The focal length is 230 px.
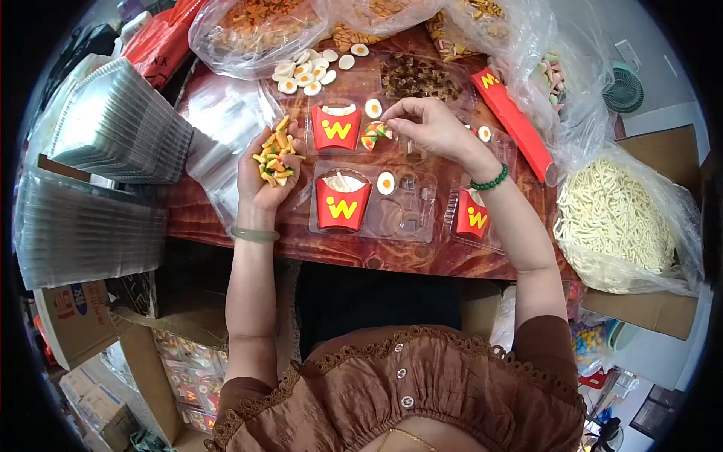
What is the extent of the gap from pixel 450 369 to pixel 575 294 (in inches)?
56.80

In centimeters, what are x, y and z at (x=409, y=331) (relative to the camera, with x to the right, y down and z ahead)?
(4.9, 11.6, 24.6)

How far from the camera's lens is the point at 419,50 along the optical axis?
0.376 meters

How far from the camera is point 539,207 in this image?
43.0 cm

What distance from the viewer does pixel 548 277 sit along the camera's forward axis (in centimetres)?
24.5

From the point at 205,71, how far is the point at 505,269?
0.780 metres

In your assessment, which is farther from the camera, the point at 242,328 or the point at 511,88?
the point at 511,88

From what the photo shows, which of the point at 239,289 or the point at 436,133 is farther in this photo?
the point at 239,289

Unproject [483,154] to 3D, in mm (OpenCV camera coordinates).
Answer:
(137, -90, 237)

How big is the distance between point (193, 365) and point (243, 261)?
20.00 inches

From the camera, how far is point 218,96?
1.069 feet

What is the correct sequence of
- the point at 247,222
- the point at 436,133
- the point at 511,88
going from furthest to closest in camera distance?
1. the point at 511,88
2. the point at 247,222
3. the point at 436,133

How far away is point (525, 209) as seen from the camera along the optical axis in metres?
0.243

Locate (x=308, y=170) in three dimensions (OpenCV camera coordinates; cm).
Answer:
(-9.5, -9.8, 35.8)

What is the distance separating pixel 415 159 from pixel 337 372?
1.115 ft

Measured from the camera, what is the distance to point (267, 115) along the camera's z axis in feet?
1.112

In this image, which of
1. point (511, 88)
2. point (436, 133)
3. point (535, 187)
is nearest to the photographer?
point (436, 133)

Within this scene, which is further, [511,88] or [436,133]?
[511,88]

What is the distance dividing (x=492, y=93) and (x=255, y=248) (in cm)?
52.7

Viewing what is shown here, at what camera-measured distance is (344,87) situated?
1.170 feet

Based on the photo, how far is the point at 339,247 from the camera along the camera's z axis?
365 millimetres

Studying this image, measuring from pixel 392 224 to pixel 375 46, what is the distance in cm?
37.0

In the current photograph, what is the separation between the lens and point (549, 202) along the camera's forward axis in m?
0.435
